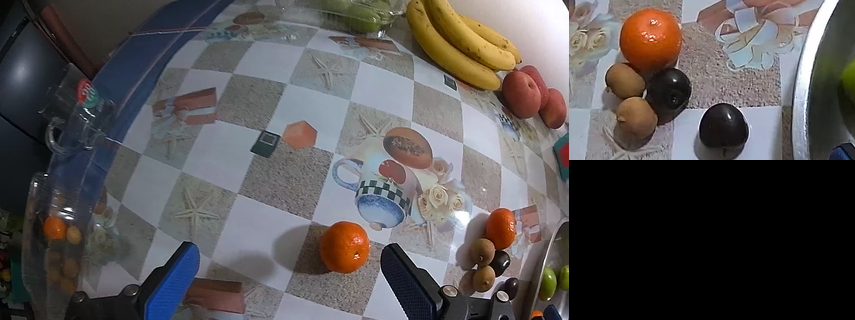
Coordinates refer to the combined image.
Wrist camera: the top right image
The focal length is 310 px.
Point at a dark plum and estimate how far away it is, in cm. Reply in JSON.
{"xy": [668, 90], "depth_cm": 18.1}
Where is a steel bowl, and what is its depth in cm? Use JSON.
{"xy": [808, 63], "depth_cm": 14.7}
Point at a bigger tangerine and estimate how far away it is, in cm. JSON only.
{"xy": [650, 40], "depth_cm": 18.5}
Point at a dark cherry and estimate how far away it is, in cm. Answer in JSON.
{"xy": [723, 125], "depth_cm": 16.2}
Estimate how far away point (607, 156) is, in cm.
19.9
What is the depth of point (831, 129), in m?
0.152
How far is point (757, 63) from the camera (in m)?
0.190
